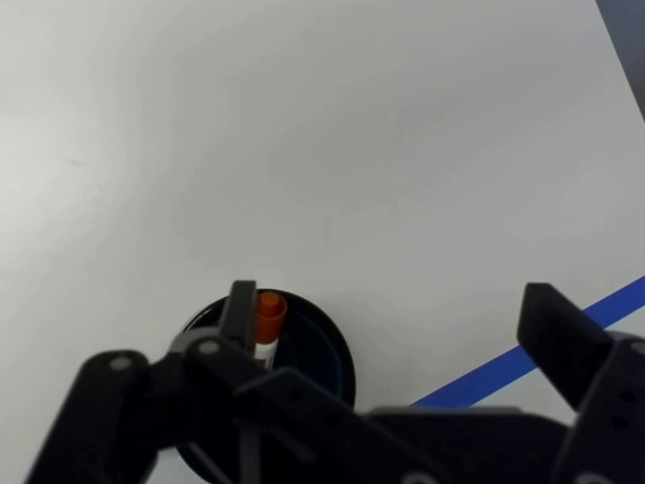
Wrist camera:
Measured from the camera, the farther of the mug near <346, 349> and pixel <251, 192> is pixel <251, 192>.
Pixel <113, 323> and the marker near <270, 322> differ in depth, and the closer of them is the marker near <270, 322>.
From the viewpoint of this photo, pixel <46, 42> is 32.5 centimeters away.
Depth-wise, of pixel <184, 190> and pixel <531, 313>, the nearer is pixel <531, 313>.
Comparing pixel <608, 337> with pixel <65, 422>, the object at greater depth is pixel <608, 337>.
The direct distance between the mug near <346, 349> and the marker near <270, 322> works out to 4.8 centimeters.
